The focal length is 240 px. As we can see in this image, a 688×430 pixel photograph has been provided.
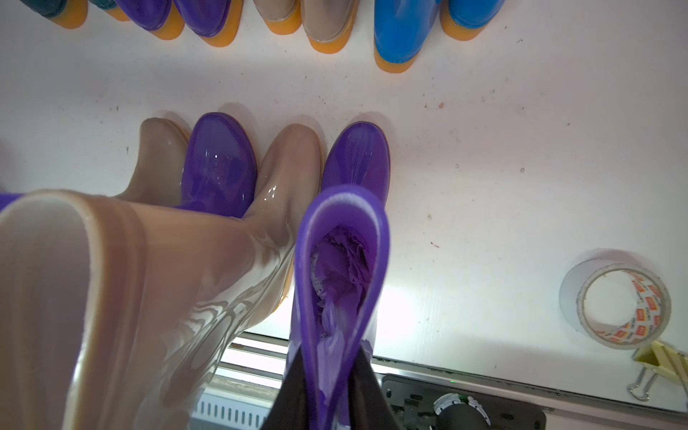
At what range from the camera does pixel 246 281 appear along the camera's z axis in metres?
0.191

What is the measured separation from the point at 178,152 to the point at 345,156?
0.757 feet

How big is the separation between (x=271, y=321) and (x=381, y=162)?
0.259 meters

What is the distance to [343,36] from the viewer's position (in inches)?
12.32

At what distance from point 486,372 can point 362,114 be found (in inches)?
14.50

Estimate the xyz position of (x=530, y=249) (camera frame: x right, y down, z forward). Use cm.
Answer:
(25.3, 4.1, 30.6)

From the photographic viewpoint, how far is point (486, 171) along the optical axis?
31.2 centimetres

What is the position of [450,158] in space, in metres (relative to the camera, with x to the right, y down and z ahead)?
(0.157, -0.069, 0.318)

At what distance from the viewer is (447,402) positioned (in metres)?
0.274

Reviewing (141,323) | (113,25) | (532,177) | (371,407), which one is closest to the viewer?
(371,407)

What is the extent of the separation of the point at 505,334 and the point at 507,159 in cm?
21.1

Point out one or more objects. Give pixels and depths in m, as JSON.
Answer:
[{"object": "tape roll", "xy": [618, 304], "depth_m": 0.292}]

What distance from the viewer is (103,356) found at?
0.266 feet

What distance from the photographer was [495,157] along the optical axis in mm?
310

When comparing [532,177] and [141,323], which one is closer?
[141,323]

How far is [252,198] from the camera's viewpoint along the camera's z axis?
332mm

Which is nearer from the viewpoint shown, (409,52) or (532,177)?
(409,52)

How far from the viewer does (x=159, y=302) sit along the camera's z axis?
0.324ft
